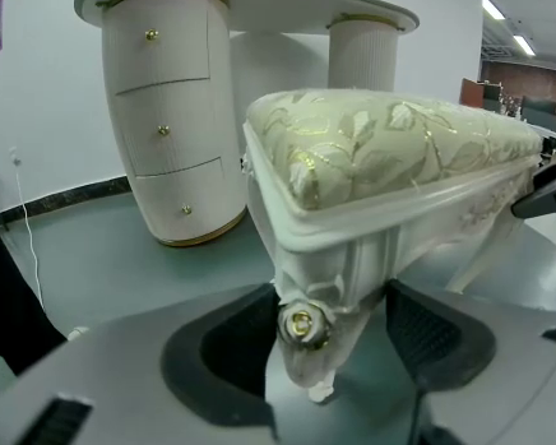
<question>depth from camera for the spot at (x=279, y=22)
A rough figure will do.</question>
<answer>51 cm.</answer>
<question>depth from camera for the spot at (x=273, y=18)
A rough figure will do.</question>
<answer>48 cm.</answer>
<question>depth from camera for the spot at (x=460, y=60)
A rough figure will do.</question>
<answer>72 cm.</answer>
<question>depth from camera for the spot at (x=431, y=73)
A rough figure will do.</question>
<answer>81 cm.</answer>
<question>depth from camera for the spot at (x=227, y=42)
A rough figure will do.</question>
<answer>43 cm.</answer>
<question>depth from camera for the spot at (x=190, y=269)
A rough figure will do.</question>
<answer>55 cm.</answer>
